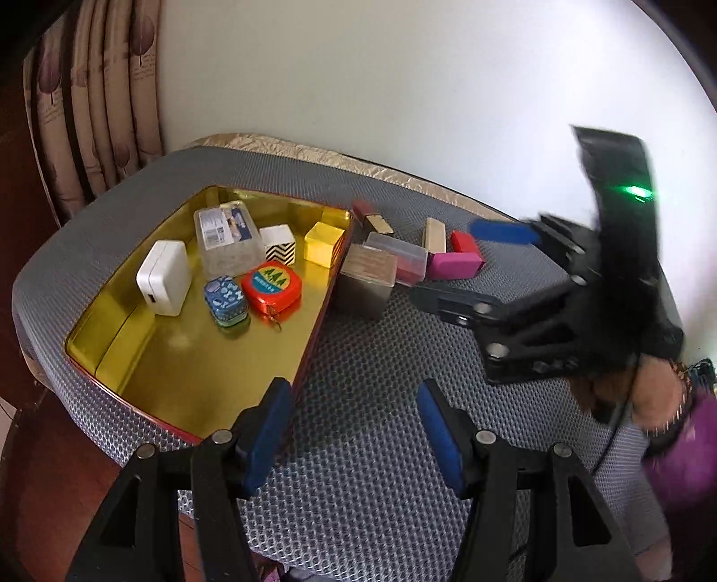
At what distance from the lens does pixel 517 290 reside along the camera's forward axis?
1.162 ft

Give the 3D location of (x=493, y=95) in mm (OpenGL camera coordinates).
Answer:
(251, 383, -332)

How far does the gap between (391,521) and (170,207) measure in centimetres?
47.1

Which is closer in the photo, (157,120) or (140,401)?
(140,401)

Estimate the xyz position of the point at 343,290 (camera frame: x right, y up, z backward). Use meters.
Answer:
(-0.008, 0.017, -0.249)

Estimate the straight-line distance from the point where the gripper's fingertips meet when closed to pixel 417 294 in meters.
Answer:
0.065

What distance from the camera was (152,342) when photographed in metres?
0.205

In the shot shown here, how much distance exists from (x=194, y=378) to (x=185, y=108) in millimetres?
766

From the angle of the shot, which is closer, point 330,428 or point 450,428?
point 450,428

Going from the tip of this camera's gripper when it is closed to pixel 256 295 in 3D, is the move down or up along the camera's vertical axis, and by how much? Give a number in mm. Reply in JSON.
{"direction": "up", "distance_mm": 47}

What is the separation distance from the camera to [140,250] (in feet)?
0.664

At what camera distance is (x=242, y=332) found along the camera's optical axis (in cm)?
23.1

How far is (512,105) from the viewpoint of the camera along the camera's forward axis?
0.331 metres

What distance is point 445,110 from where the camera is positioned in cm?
39.1

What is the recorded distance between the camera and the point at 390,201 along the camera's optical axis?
43.5 cm

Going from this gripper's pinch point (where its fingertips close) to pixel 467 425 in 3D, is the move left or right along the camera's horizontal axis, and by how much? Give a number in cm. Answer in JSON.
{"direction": "right", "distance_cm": 4.2}

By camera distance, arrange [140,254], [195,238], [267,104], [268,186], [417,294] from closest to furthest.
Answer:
[417,294]
[140,254]
[195,238]
[268,186]
[267,104]

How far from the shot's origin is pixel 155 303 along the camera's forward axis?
0.201 metres

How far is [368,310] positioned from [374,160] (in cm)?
40.9

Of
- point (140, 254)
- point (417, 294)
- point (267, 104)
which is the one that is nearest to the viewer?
point (417, 294)

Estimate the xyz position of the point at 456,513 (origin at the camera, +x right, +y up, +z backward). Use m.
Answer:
(0.084, -0.166, -0.168)

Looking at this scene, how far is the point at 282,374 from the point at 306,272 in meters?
0.116

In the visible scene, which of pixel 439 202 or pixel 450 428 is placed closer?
pixel 450 428

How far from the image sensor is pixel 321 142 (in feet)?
1.706

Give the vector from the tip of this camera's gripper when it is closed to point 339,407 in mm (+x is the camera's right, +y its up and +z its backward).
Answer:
(-11, -46, -88)

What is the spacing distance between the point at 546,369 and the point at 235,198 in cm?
33.3

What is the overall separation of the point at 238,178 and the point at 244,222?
0.215 m
